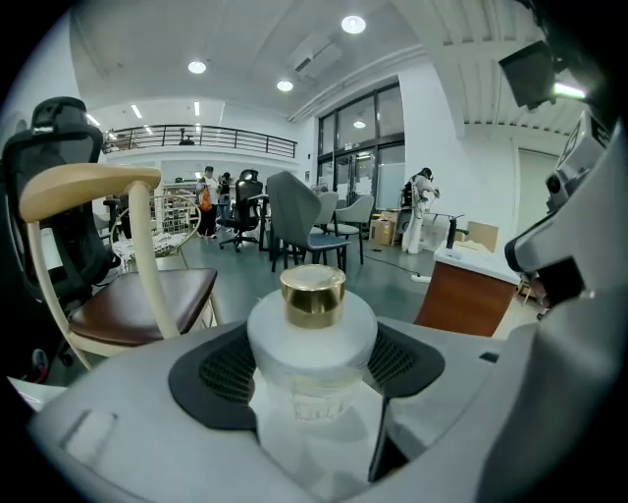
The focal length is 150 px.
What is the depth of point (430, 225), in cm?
240.5
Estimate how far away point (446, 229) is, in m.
2.120
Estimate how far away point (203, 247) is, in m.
2.110
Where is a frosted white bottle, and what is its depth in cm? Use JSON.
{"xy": [312, 332], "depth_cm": 5.4}
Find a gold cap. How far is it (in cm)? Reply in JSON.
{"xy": [312, 291], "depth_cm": 5.3}
